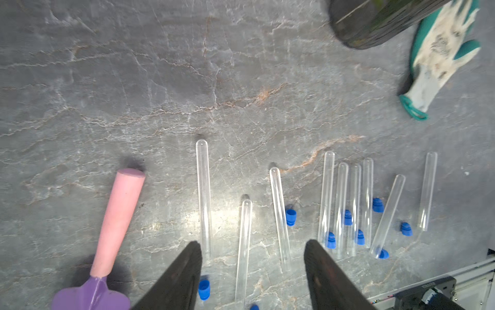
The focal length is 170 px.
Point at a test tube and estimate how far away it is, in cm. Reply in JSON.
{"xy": [430, 166], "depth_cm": 34.1}
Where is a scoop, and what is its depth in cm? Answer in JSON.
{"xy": [91, 296], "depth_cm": 17.1}
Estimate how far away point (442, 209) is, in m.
0.38
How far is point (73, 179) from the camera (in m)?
0.18
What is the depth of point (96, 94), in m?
0.17
